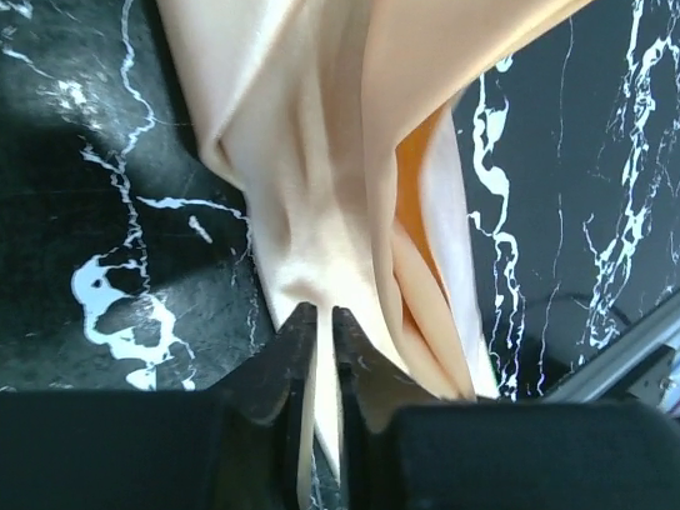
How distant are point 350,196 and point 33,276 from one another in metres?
0.097

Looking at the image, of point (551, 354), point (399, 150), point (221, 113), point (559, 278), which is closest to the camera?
point (221, 113)

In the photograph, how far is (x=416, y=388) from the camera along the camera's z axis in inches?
3.35

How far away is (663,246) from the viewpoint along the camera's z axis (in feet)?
1.238

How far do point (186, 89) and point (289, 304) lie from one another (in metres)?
0.079

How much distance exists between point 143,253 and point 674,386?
55.0cm

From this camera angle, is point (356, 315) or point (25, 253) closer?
point (25, 253)

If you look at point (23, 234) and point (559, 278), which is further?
point (559, 278)

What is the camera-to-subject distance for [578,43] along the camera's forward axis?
238 millimetres

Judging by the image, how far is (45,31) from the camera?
11.7cm

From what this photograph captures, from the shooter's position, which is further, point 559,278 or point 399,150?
point 559,278

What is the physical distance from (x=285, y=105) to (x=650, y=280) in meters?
0.361

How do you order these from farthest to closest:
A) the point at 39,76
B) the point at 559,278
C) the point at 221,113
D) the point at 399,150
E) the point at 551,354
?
the point at 551,354, the point at 559,278, the point at 399,150, the point at 221,113, the point at 39,76

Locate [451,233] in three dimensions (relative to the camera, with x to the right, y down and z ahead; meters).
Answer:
(0.045, -0.009, 0.198)

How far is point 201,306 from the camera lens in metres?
0.166

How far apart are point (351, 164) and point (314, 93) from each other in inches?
0.98

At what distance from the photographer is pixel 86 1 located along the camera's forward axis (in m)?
0.120

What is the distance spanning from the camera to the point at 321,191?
0.157m

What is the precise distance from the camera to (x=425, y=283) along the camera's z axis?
0.182m

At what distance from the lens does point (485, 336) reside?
0.896ft

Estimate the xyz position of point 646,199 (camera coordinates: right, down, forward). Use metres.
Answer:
(0.211, -0.038, 0.335)

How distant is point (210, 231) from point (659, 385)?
459mm

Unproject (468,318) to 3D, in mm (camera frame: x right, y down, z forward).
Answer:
(60, 30, 230)
